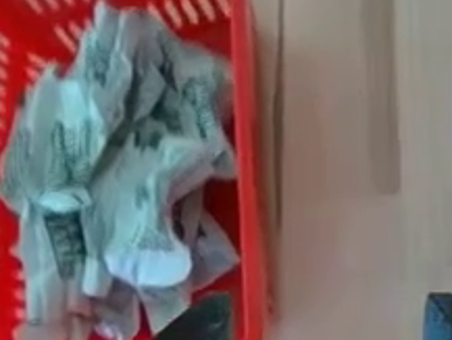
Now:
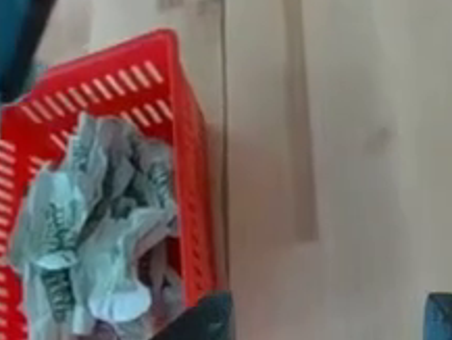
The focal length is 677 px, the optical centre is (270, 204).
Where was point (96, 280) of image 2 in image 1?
[116, 227]
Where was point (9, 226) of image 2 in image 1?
[0, 145]
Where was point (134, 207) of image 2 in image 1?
[165, 134]
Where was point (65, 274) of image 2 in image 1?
[75, 216]
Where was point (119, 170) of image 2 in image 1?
[146, 82]
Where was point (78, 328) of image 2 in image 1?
[89, 287]
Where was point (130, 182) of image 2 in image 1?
[159, 100]
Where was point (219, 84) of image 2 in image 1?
out of view
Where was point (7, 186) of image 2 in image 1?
out of view
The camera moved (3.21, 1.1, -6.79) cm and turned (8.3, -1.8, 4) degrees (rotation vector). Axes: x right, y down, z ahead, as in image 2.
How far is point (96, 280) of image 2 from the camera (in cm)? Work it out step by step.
In image 1: (116, 227)
Lens distortion: small
Without the rotation = (116, 227) rotated by (-8.3, 1.8, -4) degrees = (141, 336)
Parallax in y = 336 - 280 = 56 px
Pixels from centre = 336 - 204 = 132 px
Depth = (focal length × move down - pixels from centre × move ahead) / parallax = (677 × 1.1 - 132 × (-6.79)) / 56 = (744.7 - (-896.28)) / 56 = 1640.98 / 56 = 29.3 cm
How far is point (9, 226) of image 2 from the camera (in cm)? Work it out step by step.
In image 1: (0, 145)
Lens distortion: small
Without the rotation = (0, 145) rotated by (-8.3, 1.8, -4) degrees = (24, 261)
Parallax in y = 261 - 226 = 35 px
Pixels from centre = 261 - 204 = 57 px
Depth = (focal length × move down - pixels from centre × move ahead) / parallax = (677 × 1.1 - 57 × (-6.79)) / 35 = (744.7 - (-387.03)) / 35 = 1131.73 / 35 = 32.3 cm
